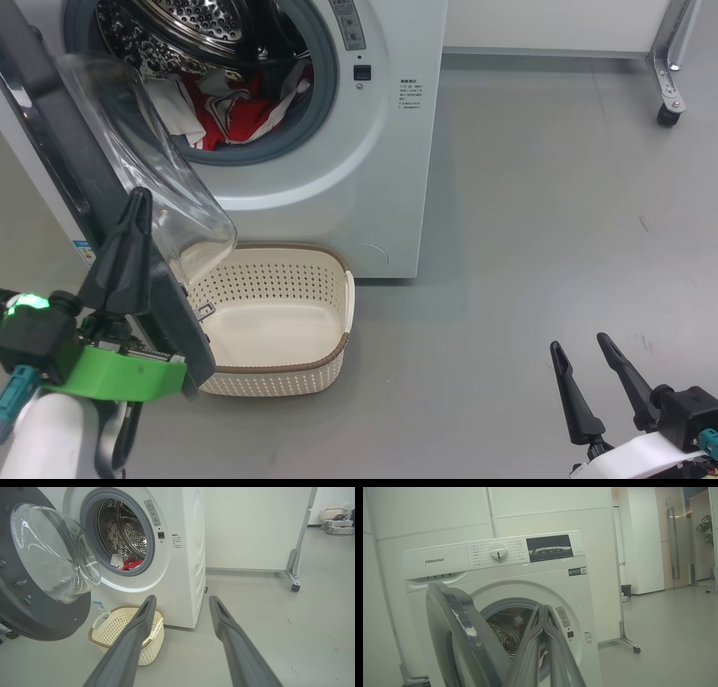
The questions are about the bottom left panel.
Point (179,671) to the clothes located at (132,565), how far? Just about 48.2 centimeters.
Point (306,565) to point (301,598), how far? Just about 59.7 centimeters.
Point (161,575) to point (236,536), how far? Just about 67.1 centimeters.
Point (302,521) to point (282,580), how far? Just about 39.7 centimeters.
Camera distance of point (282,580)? That's 100.0 centimeters.
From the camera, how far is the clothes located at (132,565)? About 60.0 centimeters from the camera.
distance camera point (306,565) Approximately 116.5 centimeters.
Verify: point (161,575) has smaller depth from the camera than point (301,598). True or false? true
